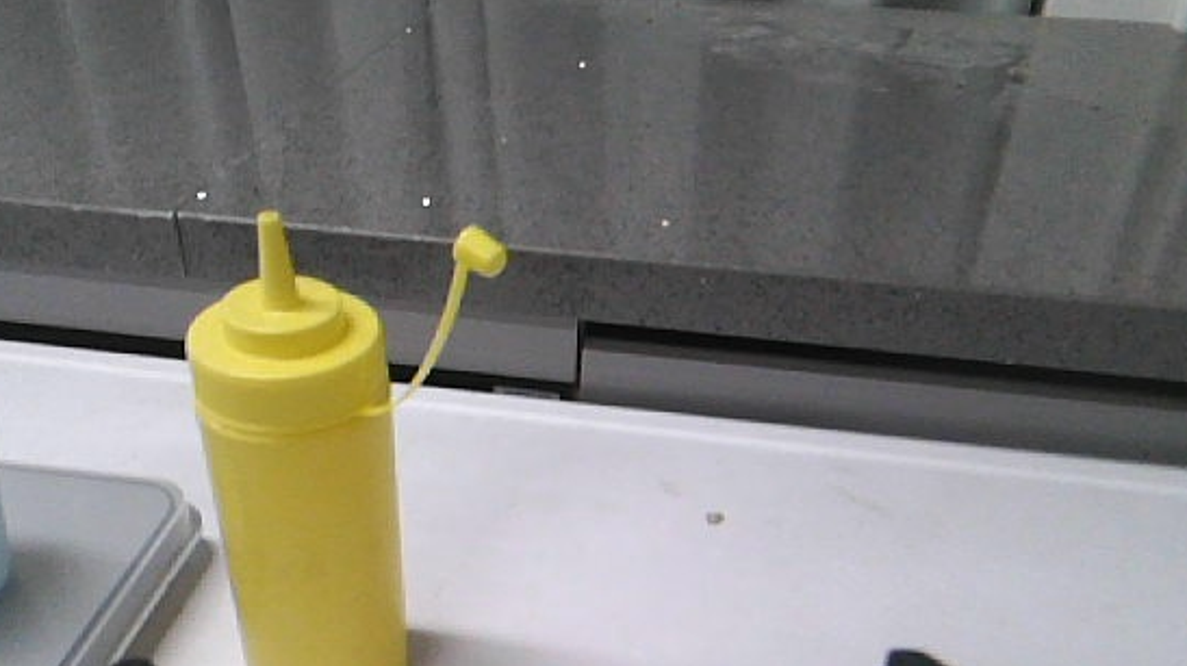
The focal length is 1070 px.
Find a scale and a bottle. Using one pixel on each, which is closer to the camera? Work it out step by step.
Scale: at (107, 545), depth ≈ 44.6 cm
Bottle: at (287, 354), depth ≈ 32.3 cm
Comparison: 32.3 < 44.6
Answer: bottle
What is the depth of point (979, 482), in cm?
54.7
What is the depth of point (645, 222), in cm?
58.5
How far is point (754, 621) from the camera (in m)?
0.465
